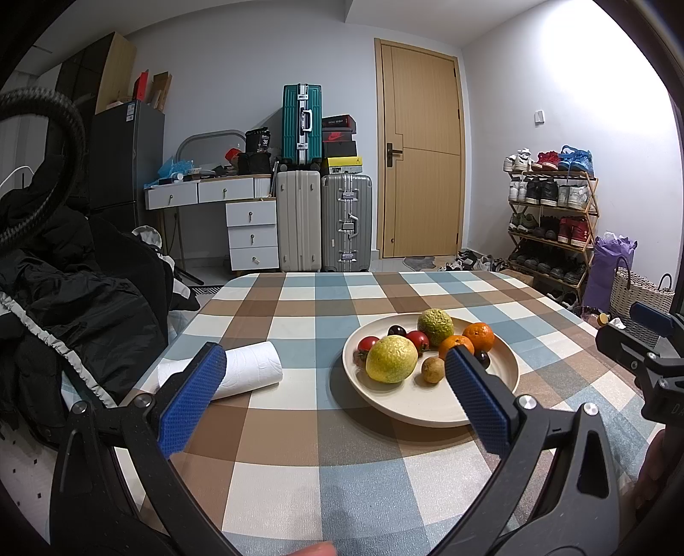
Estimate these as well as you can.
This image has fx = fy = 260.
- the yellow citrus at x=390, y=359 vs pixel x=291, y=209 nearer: the yellow citrus at x=390, y=359
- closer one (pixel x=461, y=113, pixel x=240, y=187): pixel x=240, y=187
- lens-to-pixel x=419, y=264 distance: 2.25 metres
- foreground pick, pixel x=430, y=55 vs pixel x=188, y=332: pixel x=188, y=332
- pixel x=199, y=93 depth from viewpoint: 1.71 metres
